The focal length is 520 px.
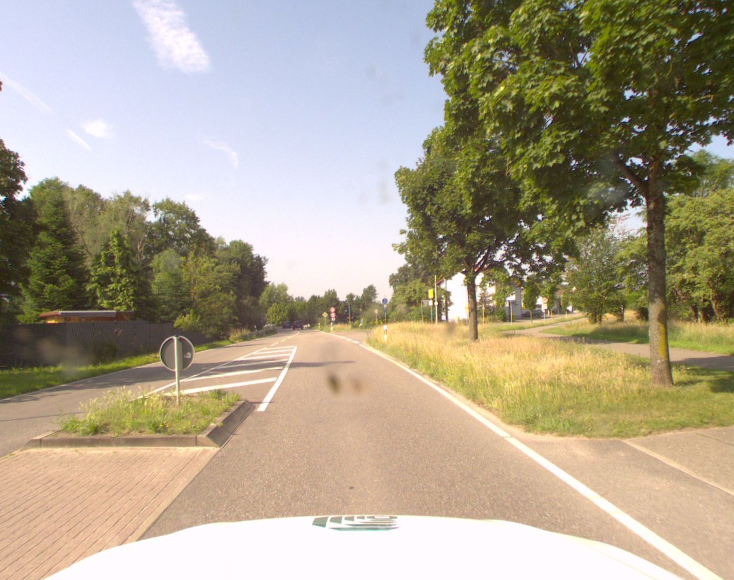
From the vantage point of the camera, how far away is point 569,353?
1206 centimetres

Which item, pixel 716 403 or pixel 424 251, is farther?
pixel 424 251

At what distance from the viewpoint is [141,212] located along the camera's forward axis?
197ft

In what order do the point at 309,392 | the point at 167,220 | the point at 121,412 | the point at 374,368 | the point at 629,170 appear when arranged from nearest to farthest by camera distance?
the point at 121,412 → the point at 629,170 → the point at 309,392 → the point at 374,368 → the point at 167,220

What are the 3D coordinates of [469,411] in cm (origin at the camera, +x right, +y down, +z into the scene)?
(151, 181, 781)

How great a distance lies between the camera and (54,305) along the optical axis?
1102 inches

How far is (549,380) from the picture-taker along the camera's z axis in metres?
9.08

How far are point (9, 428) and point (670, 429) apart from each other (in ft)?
28.2

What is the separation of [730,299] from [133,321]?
29.7 metres

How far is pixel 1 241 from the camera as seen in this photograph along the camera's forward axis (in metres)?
15.5

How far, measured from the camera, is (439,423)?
6.91 metres

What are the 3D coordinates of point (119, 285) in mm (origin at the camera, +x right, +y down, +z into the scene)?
(-13893, -220, 28728)

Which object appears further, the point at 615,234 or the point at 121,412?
the point at 615,234

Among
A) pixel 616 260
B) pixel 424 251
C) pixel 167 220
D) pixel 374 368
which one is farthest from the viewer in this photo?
pixel 167 220

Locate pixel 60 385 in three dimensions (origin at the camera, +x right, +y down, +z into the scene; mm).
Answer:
(-7470, 2294, 12307)

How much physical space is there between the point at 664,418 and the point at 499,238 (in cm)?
1617

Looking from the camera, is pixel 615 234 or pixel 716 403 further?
pixel 615 234

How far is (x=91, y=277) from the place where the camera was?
2869 cm

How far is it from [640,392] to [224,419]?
603 centimetres

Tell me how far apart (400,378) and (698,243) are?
24749mm

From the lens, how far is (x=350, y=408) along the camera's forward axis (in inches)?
322

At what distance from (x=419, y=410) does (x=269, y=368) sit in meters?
7.33

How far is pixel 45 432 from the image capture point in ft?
20.1
